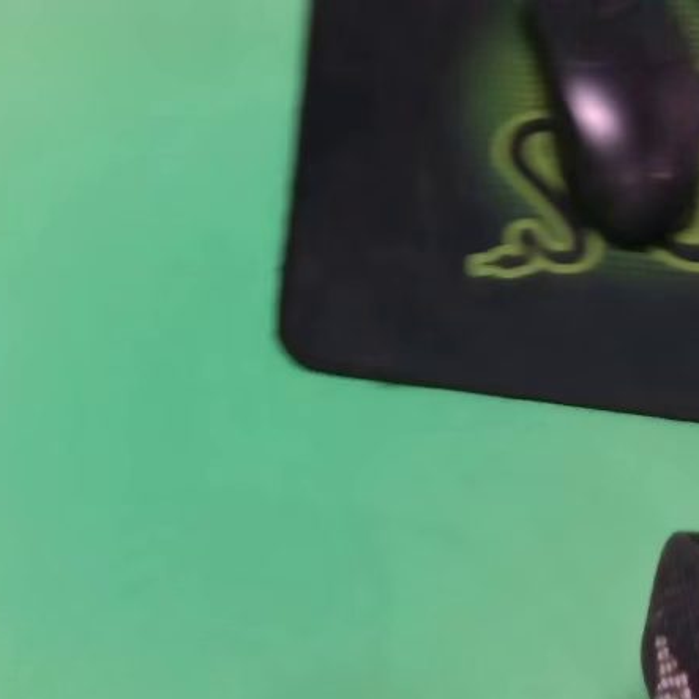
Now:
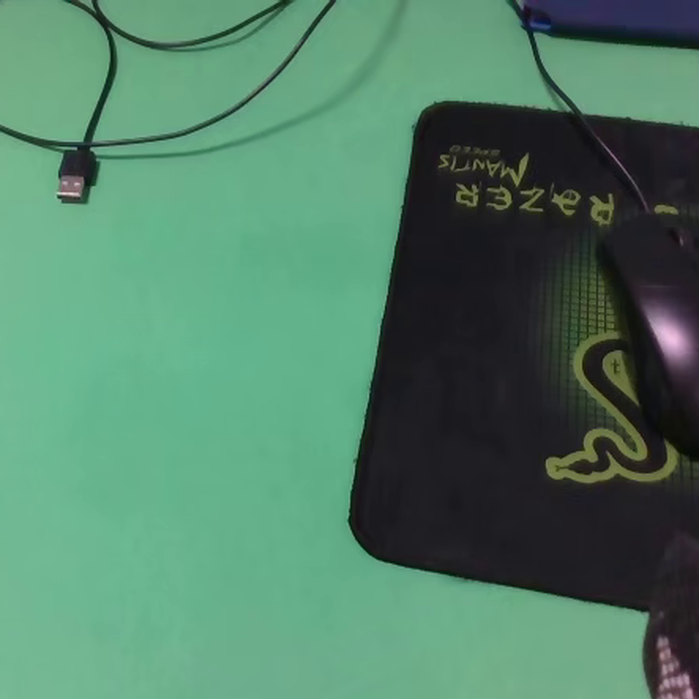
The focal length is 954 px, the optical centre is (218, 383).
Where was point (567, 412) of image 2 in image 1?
[487, 203]
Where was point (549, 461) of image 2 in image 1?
[473, 258]
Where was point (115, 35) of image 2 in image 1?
out of view
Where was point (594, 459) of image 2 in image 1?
[518, 253]
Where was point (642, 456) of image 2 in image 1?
[568, 246]
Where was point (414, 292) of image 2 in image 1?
[328, 75]
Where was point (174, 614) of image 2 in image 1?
[101, 445]
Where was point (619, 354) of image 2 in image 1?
[545, 135]
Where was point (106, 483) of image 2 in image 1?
[14, 313]
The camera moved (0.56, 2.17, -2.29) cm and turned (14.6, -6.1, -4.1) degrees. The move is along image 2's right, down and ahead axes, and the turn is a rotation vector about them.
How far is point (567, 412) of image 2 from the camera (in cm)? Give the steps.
Same point in image 1: (487, 203)
Lens distortion: small
With the camera's turn undone = (487, 203) rotated by (-14.6, 6.1, 4.1) degrees = (600, 470)
Disparity in y = 470 − 412 = 58 px
Pixels from centre = 470 − 383 = 87 px
Depth = (focal length × move down − pixels from centre × move ahead) / disparity = (954 × 2.17 − 87 × (-2.29)) / 58 = (2070.18 − (-199.23)) / 58 = 2269.41 / 58 = 39.1 cm
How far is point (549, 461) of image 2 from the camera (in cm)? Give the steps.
Same point in image 1: (473, 258)
Lens distortion: small
With the camera's turn undone = (473, 258) rotated by (-14.6, 6.1, 4.1) degrees = (586, 525)
Disparity in y = 525 − 461 = 64 px
Pixels from centre = 525 − 383 = 142 px
Depth = (focal length × move down − pixels from centre × move ahead) / disparity = (954 × 2.17 − 142 × (-2.29)) / 64 = (2070.18 − (-325.18)) / 64 = 2395.36 / 64 = 37.4 cm
